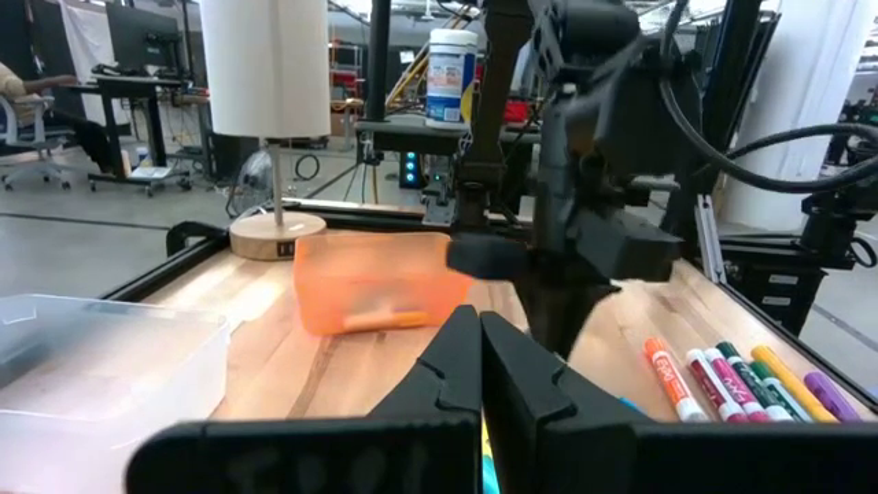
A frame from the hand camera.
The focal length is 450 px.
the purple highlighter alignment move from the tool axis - Right by 11 in and down by 6 in.
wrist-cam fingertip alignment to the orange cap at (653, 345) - Right by 7 in and down by 6 in.
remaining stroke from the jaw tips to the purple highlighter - 8 in.
